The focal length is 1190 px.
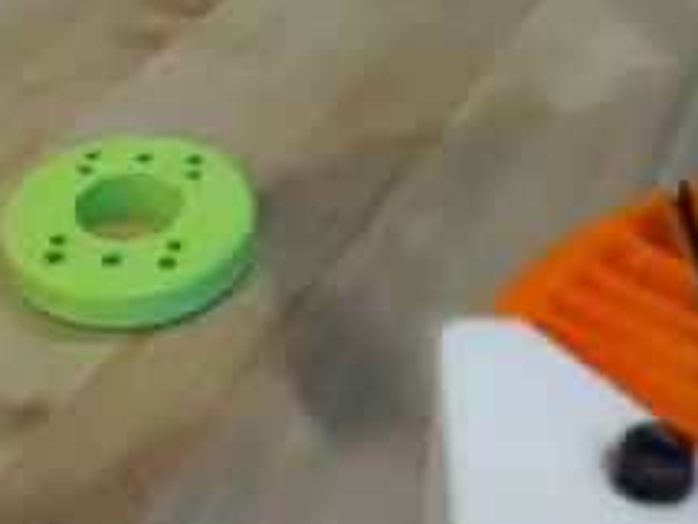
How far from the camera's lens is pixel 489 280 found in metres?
0.424

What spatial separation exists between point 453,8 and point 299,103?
4.31 inches

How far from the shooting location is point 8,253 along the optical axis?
1.328 feet

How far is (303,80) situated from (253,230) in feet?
0.340

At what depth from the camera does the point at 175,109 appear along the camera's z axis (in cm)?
50.0

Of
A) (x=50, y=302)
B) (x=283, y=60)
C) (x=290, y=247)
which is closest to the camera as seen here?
(x=50, y=302)

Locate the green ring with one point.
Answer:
(132, 227)

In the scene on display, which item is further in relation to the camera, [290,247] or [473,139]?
[473,139]

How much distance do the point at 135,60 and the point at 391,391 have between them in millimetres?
223

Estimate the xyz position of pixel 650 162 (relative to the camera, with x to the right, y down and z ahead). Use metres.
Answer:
(0.122, -0.040, 0.476)

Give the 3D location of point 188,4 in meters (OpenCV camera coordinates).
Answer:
(-0.077, -0.123, 0.566)

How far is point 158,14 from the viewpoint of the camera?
1.831ft

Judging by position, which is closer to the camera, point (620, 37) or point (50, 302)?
point (50, 302)

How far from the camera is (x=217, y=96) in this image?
1.662ft

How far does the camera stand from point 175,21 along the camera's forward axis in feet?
1.814

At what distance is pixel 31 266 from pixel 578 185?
0.683 feet

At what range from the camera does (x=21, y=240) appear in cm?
40.8

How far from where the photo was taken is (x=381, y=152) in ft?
1.575
